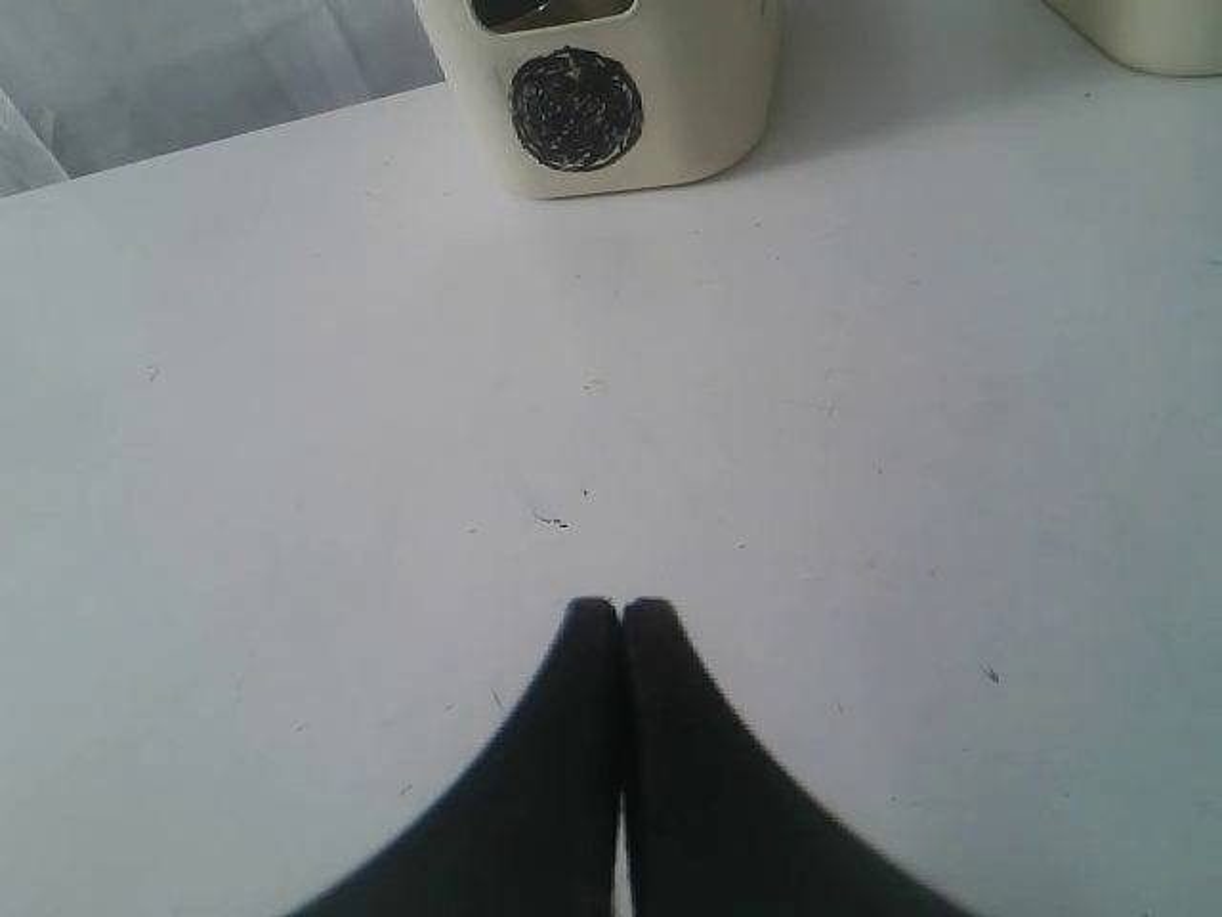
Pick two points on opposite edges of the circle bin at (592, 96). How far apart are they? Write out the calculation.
Physical size ≈ 15.5 cm
Edge pixels: (459, 99), (768, 99)
Size in pixels = 768 - 459 = 309 px
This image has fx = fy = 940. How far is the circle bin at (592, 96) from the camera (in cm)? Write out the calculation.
Depth = focal length * physical size / size in pixels = 940 * 15.5 / 309 = 47.2 cm
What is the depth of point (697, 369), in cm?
37.2
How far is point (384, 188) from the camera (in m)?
0.572
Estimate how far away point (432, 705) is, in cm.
28.1
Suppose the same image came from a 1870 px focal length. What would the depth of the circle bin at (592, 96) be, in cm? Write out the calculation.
Depth = focal length * physical size / size in pixels = 1870 * 15.5 / 309 = 93.8 cm
